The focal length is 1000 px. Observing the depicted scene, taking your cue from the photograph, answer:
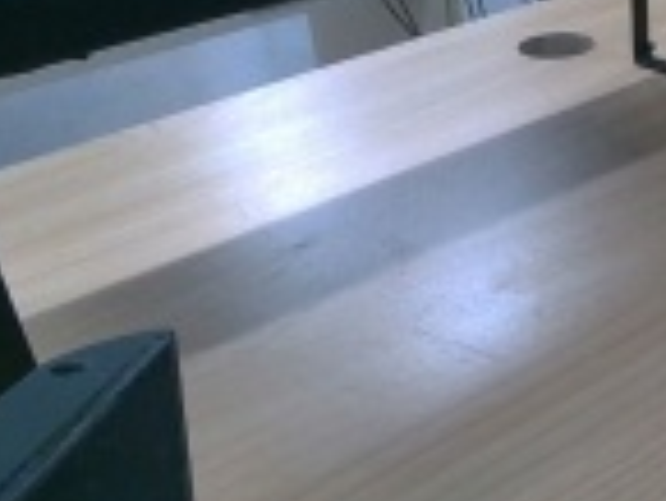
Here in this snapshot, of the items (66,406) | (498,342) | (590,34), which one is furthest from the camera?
(590,34)

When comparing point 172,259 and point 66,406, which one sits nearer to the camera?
point 66,406

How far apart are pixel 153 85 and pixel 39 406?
164.1cm

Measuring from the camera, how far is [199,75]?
171.8 centimetres

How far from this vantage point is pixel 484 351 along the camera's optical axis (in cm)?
39.9

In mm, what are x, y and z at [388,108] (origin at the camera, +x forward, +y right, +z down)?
(656, 38, -91)

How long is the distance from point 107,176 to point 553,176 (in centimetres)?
26.5

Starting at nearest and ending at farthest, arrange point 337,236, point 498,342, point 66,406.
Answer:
point 66,406 → point 498,342 → point 337,236

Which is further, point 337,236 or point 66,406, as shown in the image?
point 337,236

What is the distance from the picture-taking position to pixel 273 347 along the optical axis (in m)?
0.428

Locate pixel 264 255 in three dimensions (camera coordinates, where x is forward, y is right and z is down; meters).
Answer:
(0.502, -0.031, 0.003)

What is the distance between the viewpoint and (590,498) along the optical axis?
1.031ft

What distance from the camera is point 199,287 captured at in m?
0.484

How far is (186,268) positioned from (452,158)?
0.167 metres

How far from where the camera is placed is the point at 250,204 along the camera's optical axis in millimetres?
559

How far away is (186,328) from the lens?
453mm

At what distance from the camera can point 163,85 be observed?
1.694 m

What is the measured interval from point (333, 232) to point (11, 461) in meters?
0.436

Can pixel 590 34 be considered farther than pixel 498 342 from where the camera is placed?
Yes

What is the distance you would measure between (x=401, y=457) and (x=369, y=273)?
0.135m

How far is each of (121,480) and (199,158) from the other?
54.6 cm

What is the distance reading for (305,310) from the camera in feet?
1.481

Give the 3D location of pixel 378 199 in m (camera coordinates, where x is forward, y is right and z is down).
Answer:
(0.538, 0.026, -0.026)
